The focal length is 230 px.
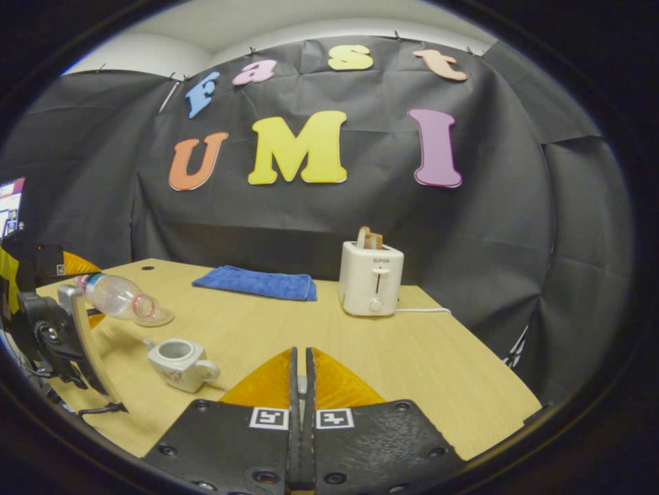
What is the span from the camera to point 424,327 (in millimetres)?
439

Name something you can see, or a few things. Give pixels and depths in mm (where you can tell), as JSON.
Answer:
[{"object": "teapot", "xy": [180, 363], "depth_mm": 169}, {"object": "screen", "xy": [4, 206]}, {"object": "blue cloth", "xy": [255, 282], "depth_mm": 635}]

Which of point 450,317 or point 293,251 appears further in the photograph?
point 293,251

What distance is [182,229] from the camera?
887mm

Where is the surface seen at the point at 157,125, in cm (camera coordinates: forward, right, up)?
(92.7, -104.5, 95.4)

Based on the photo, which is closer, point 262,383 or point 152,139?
point 262,383

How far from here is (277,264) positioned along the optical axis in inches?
31.56

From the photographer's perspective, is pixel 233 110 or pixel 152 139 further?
pixel 152 139

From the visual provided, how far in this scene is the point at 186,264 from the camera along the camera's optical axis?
0.875 m

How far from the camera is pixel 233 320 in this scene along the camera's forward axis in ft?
1.340

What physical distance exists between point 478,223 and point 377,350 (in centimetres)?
58.4

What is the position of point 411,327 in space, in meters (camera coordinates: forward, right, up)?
(0.440, 0.184, -0.189)

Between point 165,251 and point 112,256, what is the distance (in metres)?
0.419

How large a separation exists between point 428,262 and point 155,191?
4.409ft

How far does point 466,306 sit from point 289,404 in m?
0.805

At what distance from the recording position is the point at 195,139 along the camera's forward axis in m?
0.874

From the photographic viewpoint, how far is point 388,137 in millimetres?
654

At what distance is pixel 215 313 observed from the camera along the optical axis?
42.8cm
